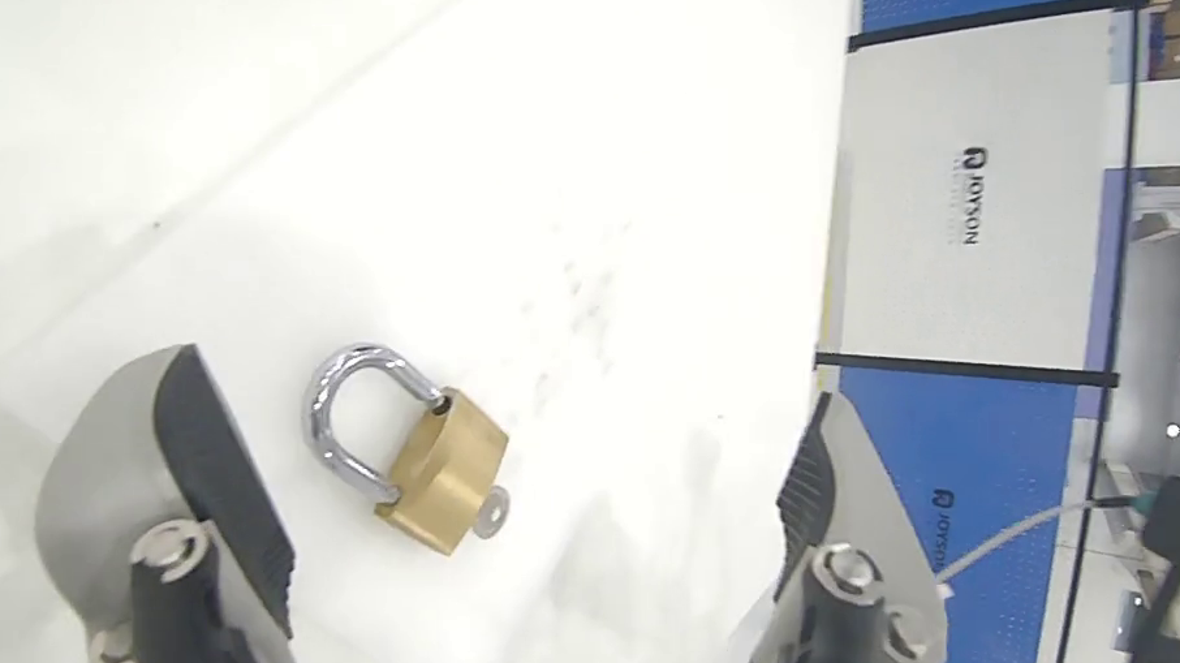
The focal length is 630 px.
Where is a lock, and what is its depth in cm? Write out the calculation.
Position in the image: (442, 487)
Endpoints: (374, 504), (447, 387)
Size in pixels = √((447 - 374)² + (504 - 387)²) = 138 px
Real size ≈ 4.2 cm
Depth = focal length · real size / size in pixels = 630 · 4.2 / 138 = 19.2 cm
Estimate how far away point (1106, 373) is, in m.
2.23
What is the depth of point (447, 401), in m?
0.20
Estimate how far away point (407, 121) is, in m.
0.18
